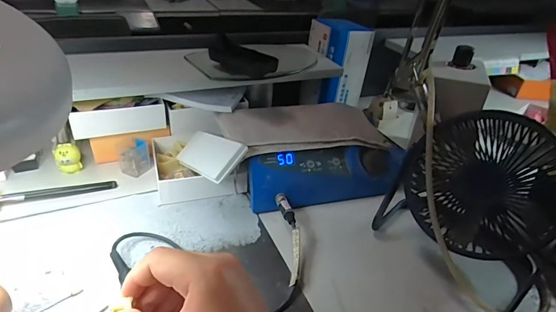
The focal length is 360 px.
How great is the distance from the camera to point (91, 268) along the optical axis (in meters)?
0.394

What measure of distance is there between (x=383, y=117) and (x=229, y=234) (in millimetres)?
435

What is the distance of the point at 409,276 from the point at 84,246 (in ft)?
1.279

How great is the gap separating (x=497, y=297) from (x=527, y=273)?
0.062 metres

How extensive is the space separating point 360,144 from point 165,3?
1.452 m

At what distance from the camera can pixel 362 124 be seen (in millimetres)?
591

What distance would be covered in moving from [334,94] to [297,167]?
0.849 ft

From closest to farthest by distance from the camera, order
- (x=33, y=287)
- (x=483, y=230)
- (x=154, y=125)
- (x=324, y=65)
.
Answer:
(x=33, y=287) < (x=483, y=230) < (x=154, y=125) < (x=324, y=65)

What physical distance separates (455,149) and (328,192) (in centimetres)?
17.5

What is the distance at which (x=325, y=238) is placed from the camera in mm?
470

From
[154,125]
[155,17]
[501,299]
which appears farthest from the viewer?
[155,17]

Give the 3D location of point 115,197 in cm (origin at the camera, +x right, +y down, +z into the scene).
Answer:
(-23.0, 5.9, 50.3)

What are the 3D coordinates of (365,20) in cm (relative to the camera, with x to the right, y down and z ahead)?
(41.3, -64.0, 167.8)

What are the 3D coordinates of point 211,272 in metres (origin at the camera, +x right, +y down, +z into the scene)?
(-0.042, 0.073, 0.223)

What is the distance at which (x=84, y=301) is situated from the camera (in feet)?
1.188

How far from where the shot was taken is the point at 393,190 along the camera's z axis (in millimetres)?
468

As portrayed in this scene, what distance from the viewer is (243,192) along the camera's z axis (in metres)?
0.532

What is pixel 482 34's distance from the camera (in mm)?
895

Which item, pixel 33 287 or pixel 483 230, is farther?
pixel 483 230

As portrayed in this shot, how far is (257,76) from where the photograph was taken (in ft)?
1.771

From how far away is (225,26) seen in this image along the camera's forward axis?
1627 mm

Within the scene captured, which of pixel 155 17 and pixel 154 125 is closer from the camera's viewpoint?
pixel 154 125

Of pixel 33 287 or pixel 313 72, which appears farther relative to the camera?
pixel 313 72
